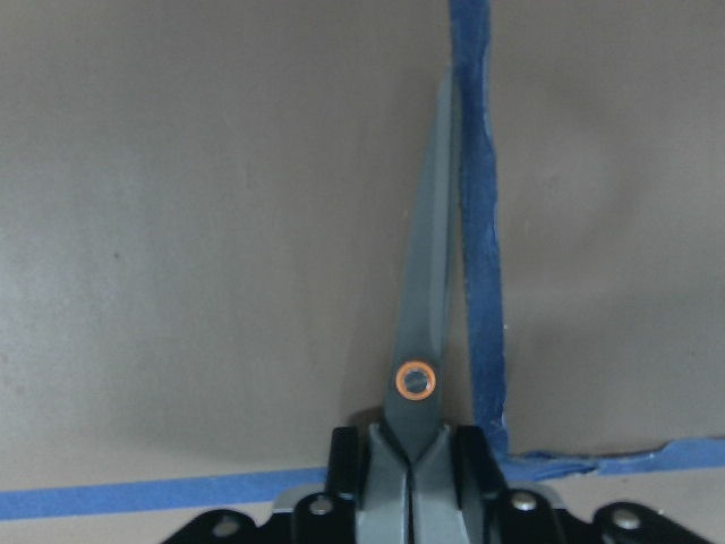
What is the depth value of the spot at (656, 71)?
136 mm
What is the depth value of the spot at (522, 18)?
134 mm
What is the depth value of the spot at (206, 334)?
151 mm
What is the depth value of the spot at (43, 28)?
136 mm
